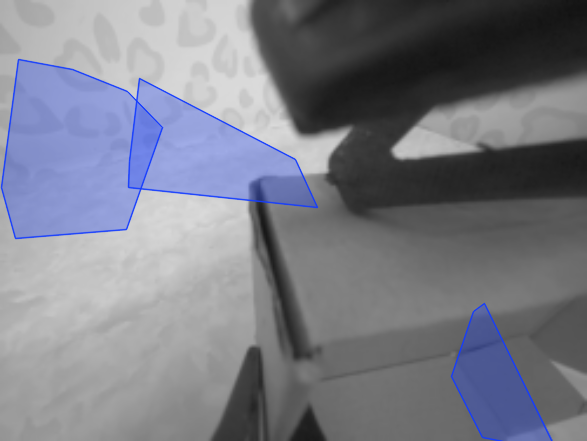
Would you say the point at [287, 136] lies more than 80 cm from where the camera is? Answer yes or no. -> no
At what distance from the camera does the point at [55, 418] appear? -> 14 cm
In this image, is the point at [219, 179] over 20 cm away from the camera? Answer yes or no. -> yes
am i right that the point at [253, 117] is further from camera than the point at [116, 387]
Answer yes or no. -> yes
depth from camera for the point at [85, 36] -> 32 cm
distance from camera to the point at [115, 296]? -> 20 cm
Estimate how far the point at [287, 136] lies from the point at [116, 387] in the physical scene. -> 45 cm
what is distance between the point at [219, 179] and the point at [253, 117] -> 24 cm
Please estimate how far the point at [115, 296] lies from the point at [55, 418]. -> 8 cm
